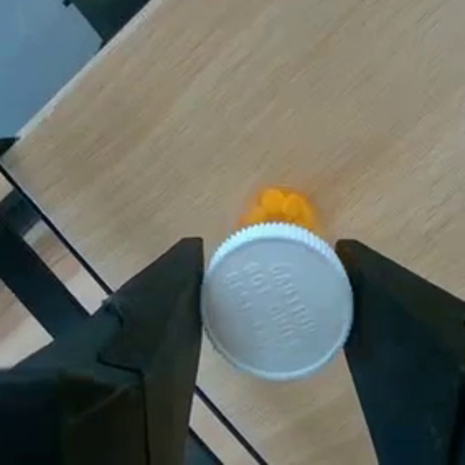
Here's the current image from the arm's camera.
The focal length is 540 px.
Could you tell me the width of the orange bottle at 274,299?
about 1.0 inches
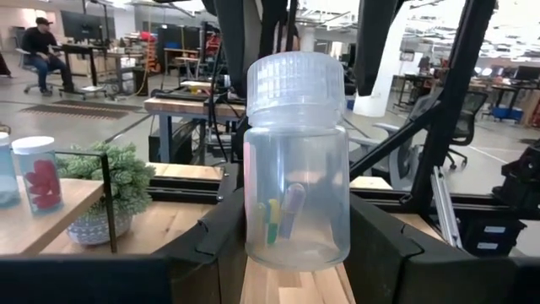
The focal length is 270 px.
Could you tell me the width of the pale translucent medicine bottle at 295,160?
about 1.3 inches
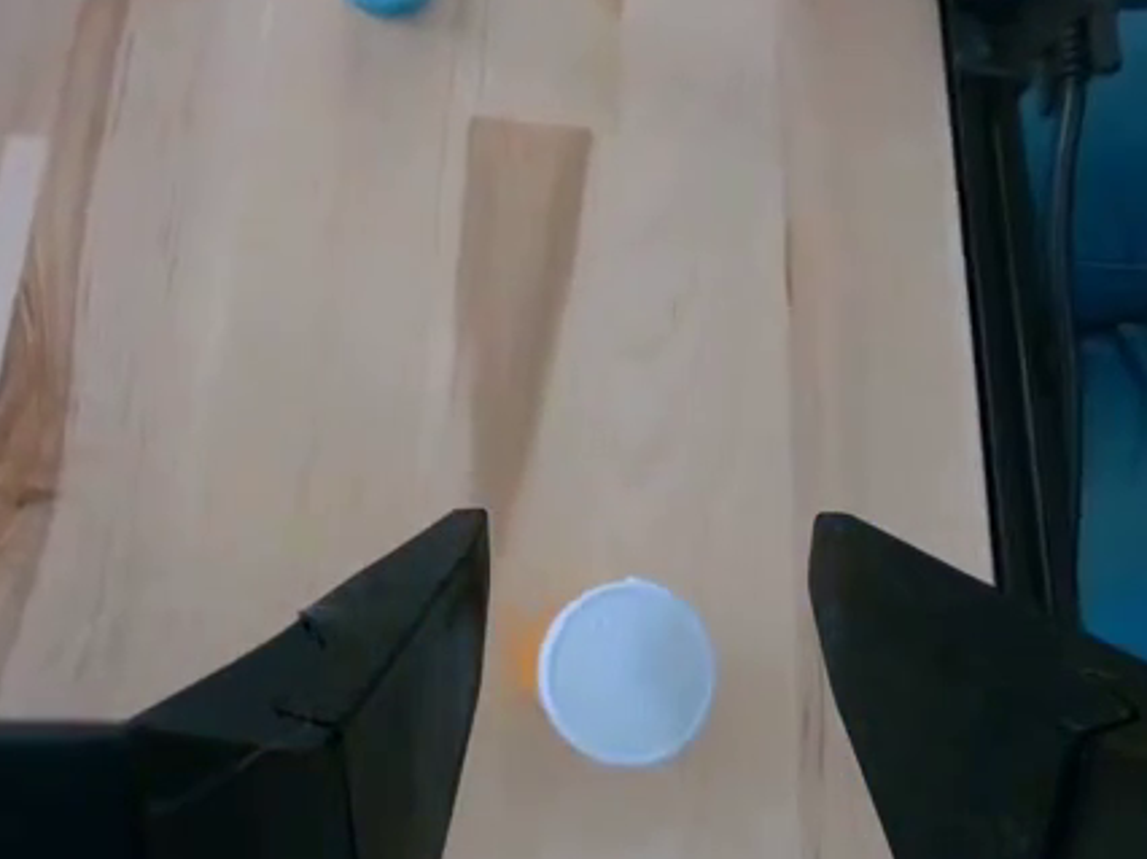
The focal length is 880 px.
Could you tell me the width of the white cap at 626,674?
about 1.1 inches
